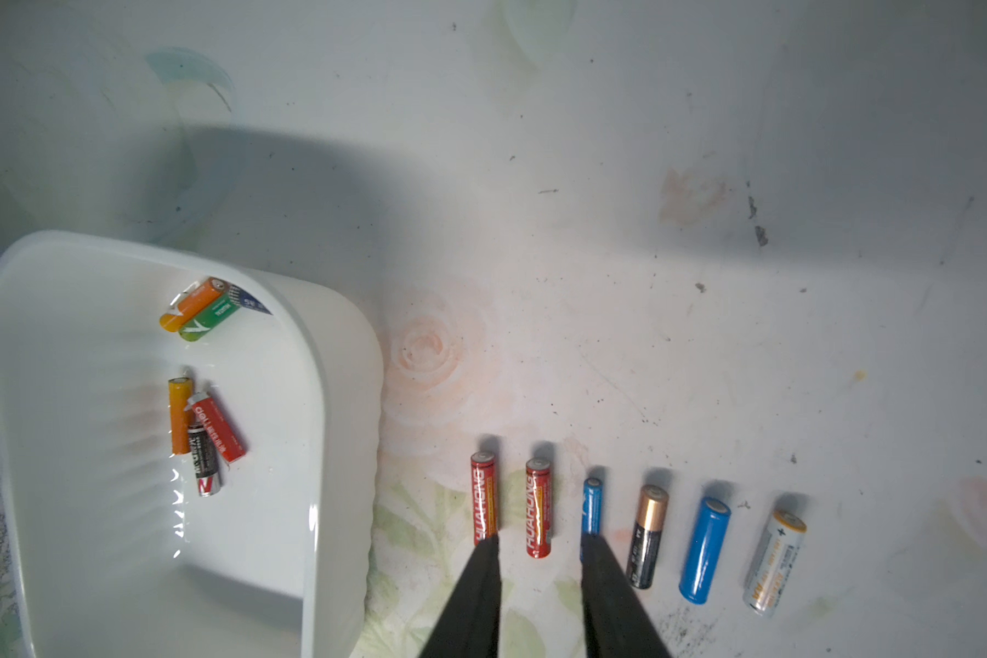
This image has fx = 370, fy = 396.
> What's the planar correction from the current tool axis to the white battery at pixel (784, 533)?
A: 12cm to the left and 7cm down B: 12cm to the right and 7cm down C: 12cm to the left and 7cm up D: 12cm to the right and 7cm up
B
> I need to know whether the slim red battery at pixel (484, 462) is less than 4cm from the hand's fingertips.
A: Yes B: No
B
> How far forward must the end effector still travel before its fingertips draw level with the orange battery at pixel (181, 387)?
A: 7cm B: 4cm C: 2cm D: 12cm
D
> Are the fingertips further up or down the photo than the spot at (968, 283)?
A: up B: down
B
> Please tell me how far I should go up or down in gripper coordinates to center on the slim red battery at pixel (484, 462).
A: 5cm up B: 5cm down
B
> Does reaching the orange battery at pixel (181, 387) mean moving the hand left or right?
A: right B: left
B
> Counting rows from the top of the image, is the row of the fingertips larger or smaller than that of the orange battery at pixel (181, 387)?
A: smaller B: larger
B
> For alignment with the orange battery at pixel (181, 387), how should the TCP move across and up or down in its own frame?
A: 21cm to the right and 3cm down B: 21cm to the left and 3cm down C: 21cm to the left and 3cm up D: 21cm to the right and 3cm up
B
